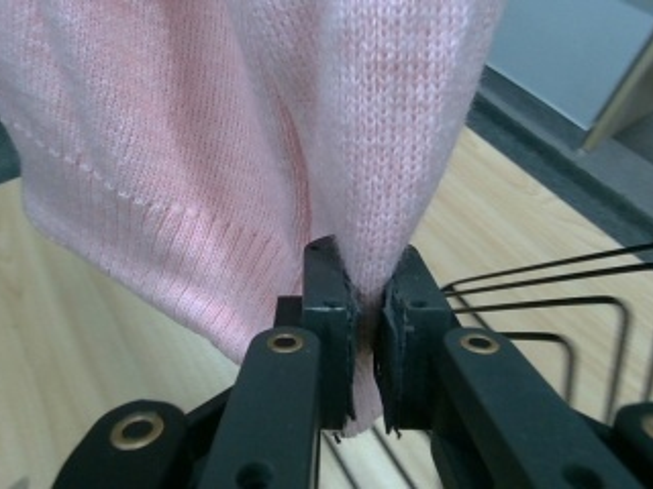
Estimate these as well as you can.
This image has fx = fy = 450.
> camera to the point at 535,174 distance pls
around 131.8 cm
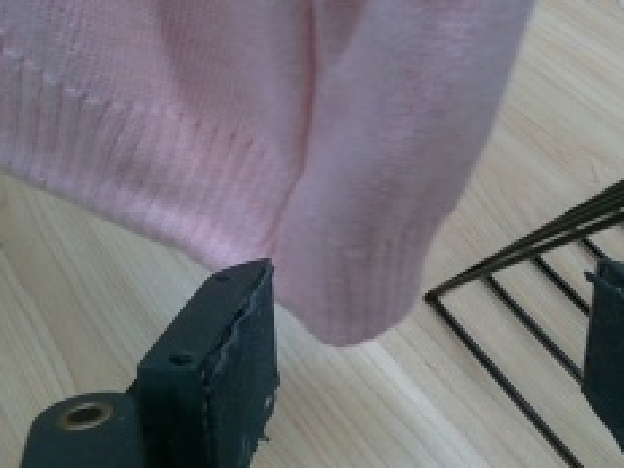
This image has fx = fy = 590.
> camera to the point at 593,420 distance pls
around 24.3 cm
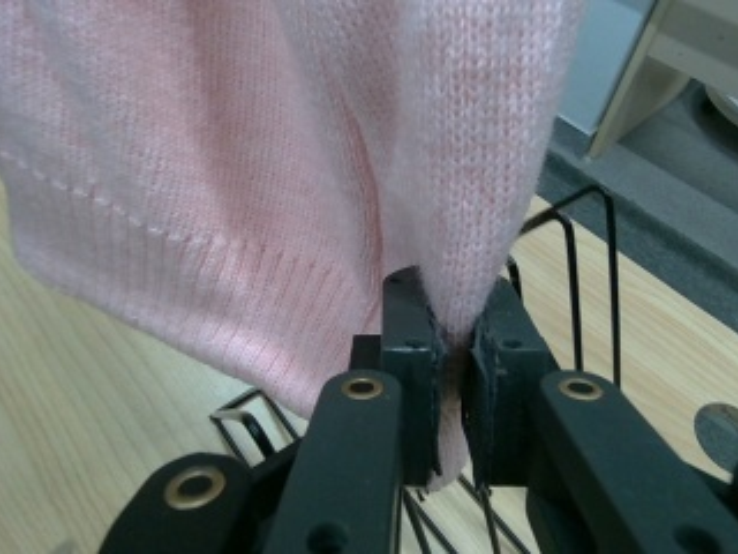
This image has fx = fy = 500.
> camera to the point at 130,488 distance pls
around 28.7 cm
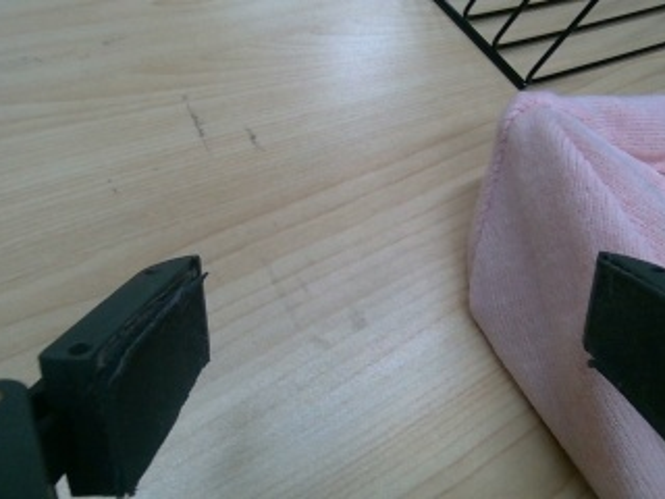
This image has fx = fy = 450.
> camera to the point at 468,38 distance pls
around 27.0 cm
